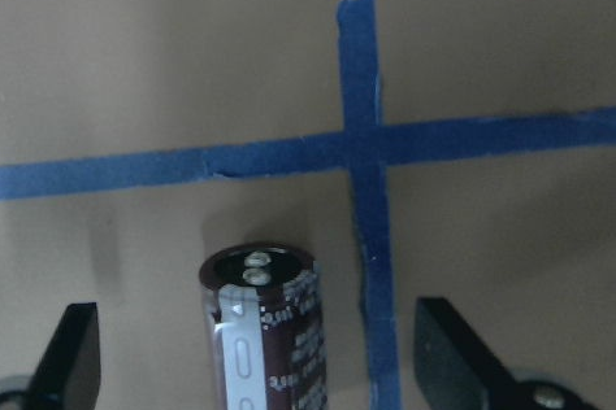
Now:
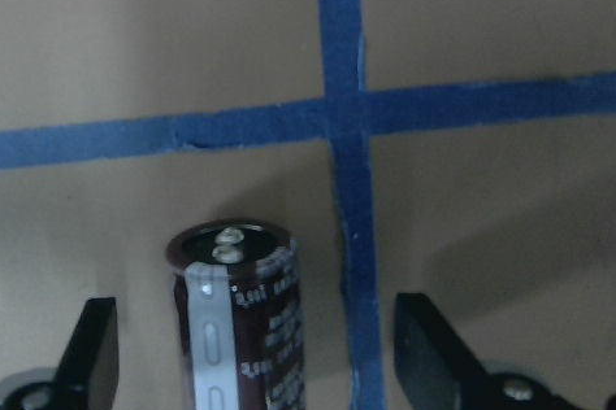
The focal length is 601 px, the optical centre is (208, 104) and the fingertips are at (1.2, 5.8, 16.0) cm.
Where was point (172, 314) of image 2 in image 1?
[205, 331]
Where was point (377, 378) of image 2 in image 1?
[395, 390]
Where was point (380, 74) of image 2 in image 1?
[395, 110]
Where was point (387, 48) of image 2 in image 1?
[402, 86]
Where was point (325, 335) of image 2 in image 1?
[345, 350]
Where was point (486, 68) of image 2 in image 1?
[494, 104]
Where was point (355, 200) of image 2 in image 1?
[373, 225]
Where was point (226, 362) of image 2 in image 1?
[256, 376]
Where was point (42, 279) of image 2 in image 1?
[83, 297]
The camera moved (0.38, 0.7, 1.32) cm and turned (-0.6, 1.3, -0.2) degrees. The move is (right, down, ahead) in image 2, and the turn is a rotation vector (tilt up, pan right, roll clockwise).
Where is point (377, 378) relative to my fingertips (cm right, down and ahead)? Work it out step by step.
Same point in image 1: (395, 390)
Lens distortion: small
Without the rotation = (395, 390) rotated by (0.6, -1.3, 0.2) degrees = (378, 381)
Shift in y = 381 - 378 = 3 px, too small to triangulate
Depth by eye ≈ 15.9 cm
Right of the camera = (x - centre x) * depth / focal length = (377 - 208) * 15.9 / 601 = 4.5 cm
Down from the camera = (y - centre y) * depth / focal length = (378 - 104) * 15.9 / 601 = 7.2 cm
Offset = (right, down, depth) - fingertips = (4.5, 7.2, 15.9) - (1.2, 5.8, 16.0) = (3.3, 1.4, -0.1) cm
Between the fingers? maybe
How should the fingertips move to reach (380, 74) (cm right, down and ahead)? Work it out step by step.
Same point in image 1: (395, 110)
Lens distortion: small
Without the rotation = (395, 110) rotated by (0.6, -1.3, 0.2) degrees = (380, 104)
Shift in y = 104 - 74 = 30 px
Pixels from centre = 104 - 104 = 0 px
Depth = (focal length * move down - pixels from centre * move ahead) / shift = (601 * 0.7 - 0 * 1.32) / 30 = (420.7 - 0) / 30 = 420.7 / 30 = 14.0 cm
Right of the camera = (x - centre x) * depth / focal length = (380 - 208) * 14.0 / 601 = 4.0 cm
Down from the camera = (y - centre y) * depth / focal length = (74 - 104) * 14.0 / 601 = -0.7 cm
Offset = (right, down, depth) - fingertips = (4.0, -0.7, 14.0) - (1.2, 5.8, 16.0) = (2.8, -6.5, -2.0) cm
Between the fingers? no
